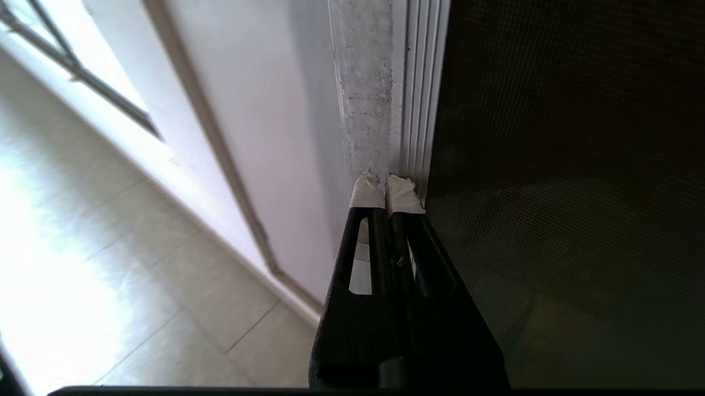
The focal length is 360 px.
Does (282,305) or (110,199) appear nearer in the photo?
(282,305)

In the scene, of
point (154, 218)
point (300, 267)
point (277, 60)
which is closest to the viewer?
point (277, 60)

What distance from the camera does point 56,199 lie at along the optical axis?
74.87 inches

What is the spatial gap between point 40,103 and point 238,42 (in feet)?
9.089

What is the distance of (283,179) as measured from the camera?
722mm

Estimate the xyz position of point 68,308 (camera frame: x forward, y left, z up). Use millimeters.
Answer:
(1513, 1228, -471)

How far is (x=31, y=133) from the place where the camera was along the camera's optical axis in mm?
2225

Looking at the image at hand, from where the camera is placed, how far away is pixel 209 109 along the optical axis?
73.7 cm

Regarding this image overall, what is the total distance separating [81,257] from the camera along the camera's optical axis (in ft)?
5.505

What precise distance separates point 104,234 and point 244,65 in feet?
5.445

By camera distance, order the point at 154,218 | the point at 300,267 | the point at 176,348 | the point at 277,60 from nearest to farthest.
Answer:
the point at 277,60, the point at 300,267, the point at 176,348, the point at 154,218

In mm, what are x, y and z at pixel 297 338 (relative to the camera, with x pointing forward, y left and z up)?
(1365, 218, -535)

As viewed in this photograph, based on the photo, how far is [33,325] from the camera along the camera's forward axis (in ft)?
4.822

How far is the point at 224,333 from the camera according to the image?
4.581 feet

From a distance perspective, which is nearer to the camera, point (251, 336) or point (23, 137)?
point (251, 336)

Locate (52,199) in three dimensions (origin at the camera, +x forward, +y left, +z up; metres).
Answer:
(1.902, 1.629, -0.003)

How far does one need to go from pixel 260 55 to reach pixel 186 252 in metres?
1.390

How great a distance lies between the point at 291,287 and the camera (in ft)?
4.169

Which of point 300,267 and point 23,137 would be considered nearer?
point 300,267

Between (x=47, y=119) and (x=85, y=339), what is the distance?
1679 millimetres

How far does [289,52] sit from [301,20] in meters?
0.056

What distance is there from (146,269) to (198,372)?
579mm

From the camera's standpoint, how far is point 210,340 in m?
1.383
